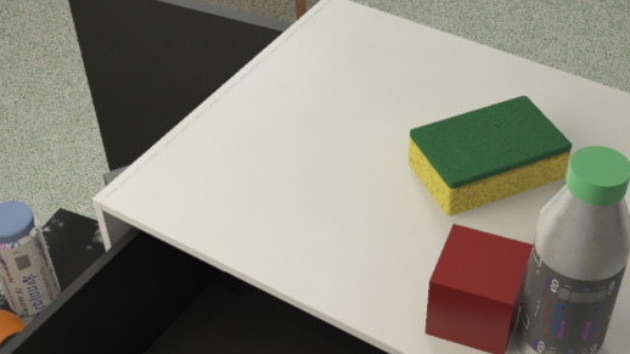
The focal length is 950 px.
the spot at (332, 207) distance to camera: 659 mm
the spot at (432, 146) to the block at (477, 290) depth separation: 115 mm
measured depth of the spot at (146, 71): 1303 mm
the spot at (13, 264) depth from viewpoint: 1157 mm
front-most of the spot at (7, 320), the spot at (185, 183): the spot at (185, 183)
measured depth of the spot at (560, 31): 2840 mm
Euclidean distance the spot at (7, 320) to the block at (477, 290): 769 mm
